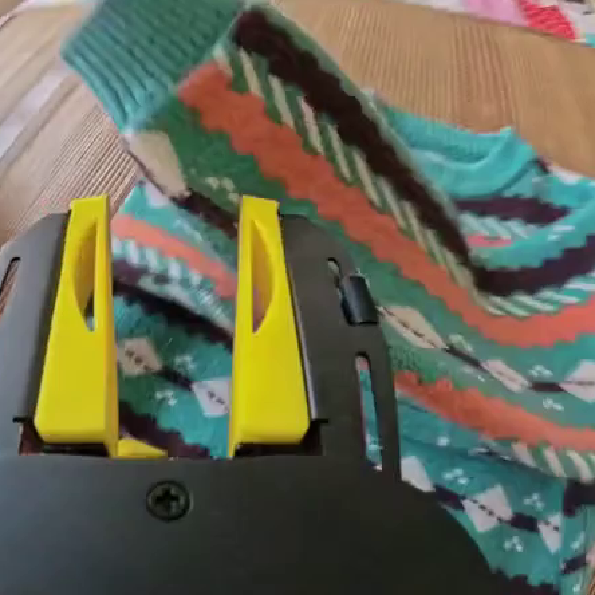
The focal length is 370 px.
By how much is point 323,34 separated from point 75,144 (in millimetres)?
408

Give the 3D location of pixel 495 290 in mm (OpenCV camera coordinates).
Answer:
(175, 1, 322)

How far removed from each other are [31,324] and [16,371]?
0.011 metres

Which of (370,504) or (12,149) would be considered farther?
(12,149)

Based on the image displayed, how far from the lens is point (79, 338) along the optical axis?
67 millimetres

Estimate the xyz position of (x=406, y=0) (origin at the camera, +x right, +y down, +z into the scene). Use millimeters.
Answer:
(233, -482, 527)

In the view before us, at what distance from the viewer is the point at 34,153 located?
0.414m

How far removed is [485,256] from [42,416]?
35.8 cm

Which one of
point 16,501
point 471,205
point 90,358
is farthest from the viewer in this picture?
point 471,205

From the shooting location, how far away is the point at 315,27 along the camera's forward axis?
19.34 inches

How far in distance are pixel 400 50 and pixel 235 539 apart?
0.583m

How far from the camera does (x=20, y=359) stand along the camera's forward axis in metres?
0.061

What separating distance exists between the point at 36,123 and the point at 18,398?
1.936 ft

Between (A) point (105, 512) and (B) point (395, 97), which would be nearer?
(A) point (105, 512)

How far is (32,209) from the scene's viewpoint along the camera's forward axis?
1.241 ft

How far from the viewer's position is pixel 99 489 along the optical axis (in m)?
0.047

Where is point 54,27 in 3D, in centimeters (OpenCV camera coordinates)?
(-51.4, -60.0, 56.3)

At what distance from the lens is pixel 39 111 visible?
44.9cm

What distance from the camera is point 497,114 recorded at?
418mm

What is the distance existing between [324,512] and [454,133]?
0.425 meters

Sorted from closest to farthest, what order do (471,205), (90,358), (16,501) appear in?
(16,501), (90,358), (471,205)

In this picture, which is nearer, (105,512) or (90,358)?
(105,512)

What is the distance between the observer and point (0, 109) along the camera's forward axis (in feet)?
1.509
